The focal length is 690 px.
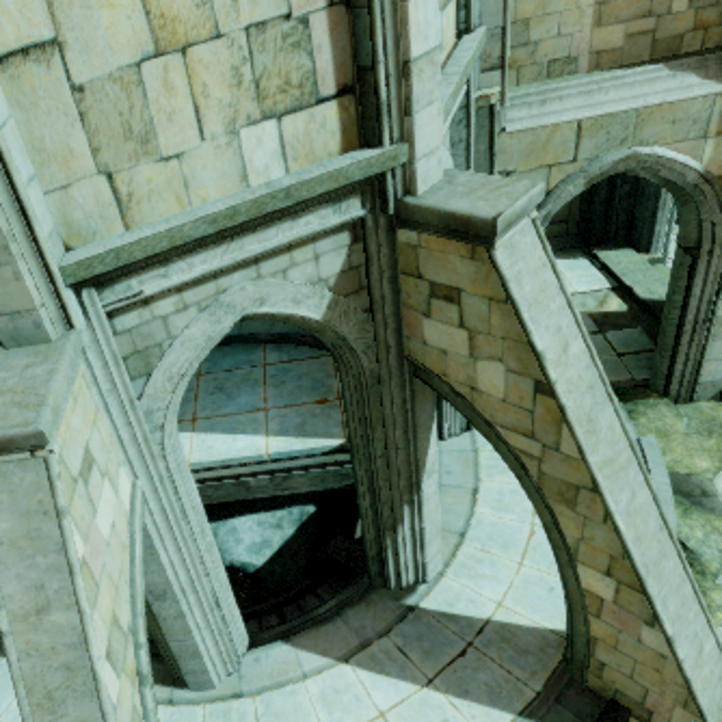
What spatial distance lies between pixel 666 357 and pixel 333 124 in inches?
373

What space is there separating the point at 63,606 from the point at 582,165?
9493mm

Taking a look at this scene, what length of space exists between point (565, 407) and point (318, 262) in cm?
286

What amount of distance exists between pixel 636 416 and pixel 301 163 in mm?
9618

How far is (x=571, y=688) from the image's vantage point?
987 centimetres

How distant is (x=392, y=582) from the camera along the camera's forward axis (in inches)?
437

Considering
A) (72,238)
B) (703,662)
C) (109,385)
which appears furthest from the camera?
(703,662)

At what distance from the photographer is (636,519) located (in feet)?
26.5

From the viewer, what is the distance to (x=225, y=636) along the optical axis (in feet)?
31.5

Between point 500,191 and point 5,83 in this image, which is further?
point 500,191

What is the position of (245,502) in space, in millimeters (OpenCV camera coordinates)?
(-2599, 3093, 14765)

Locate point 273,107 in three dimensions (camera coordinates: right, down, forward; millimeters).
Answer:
(-843, -2304, 6295)

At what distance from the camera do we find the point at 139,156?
586 centimetres

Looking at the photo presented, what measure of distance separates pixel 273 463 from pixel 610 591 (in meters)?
7.08

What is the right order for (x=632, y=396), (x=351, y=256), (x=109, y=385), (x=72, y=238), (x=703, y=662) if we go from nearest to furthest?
1. (x=72, y=238)
2. (x=109, y=385)
3. (x=351, y=256)
4. (x=703, y=662)
5. (x=632, y=396)

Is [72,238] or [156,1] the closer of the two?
[156,1]

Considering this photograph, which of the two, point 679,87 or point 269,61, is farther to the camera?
point 679,87

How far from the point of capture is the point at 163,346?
6.92 metres

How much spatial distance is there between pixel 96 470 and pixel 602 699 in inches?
294

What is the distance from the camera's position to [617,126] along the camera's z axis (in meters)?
10.9

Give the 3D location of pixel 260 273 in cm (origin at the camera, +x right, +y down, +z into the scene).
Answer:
(-109, -90, 710)

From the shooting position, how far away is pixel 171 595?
8.48 metres

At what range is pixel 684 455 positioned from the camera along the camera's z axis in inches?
521
